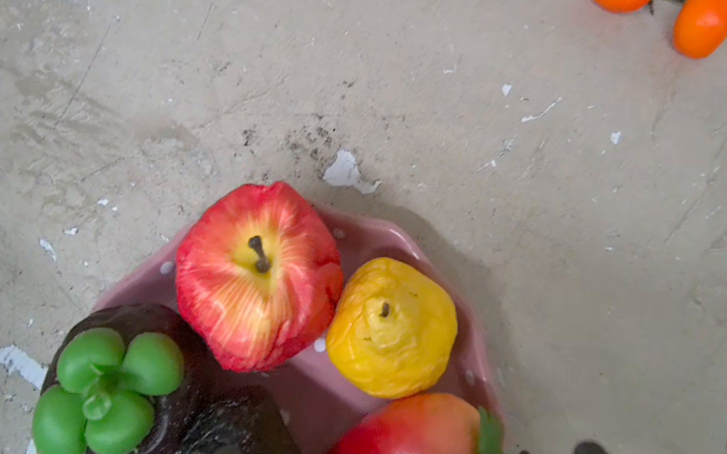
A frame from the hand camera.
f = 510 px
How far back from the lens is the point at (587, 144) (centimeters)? approx. 29.4 centimeters
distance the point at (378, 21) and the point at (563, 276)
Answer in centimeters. approx. 18.2 centimeters
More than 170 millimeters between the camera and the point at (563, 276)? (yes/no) yes
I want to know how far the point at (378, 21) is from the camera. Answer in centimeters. approx. 31.4 centimeters
